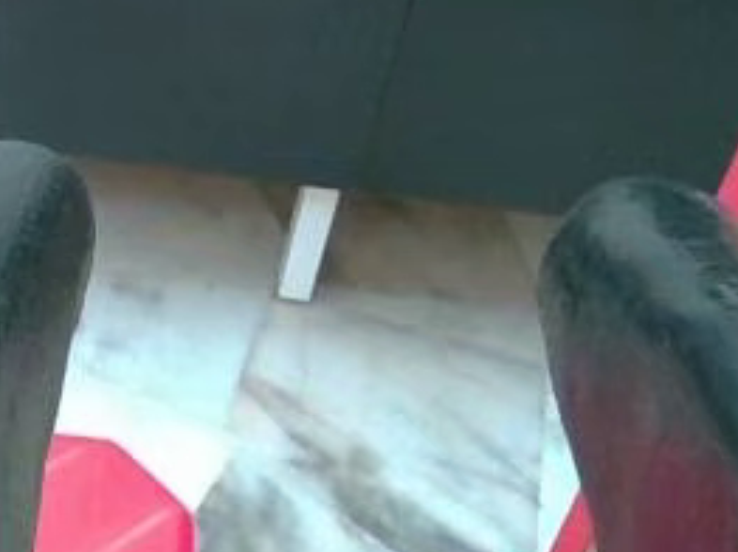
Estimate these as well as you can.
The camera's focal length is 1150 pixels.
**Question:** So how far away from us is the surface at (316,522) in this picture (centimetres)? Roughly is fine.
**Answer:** 103 cm.

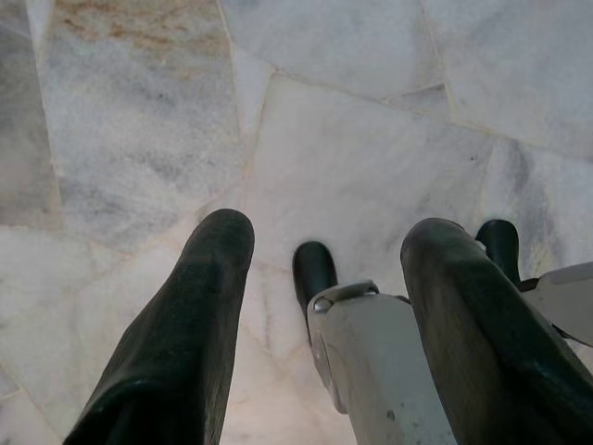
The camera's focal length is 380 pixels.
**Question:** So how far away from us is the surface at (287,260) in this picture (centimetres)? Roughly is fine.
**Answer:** 63 cm.

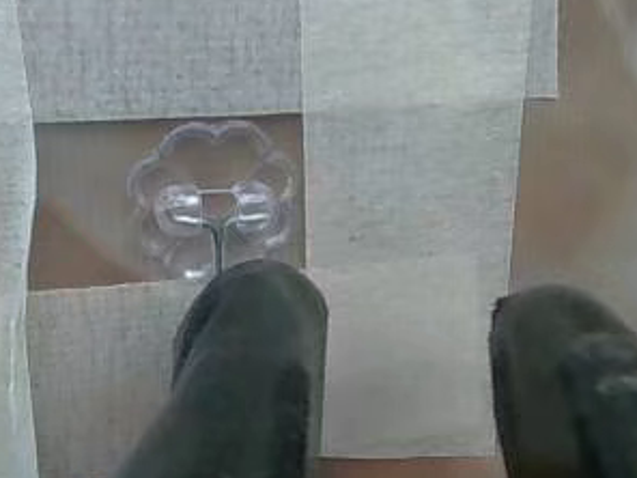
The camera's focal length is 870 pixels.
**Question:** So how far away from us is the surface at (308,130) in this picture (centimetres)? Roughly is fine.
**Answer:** 12 cm.

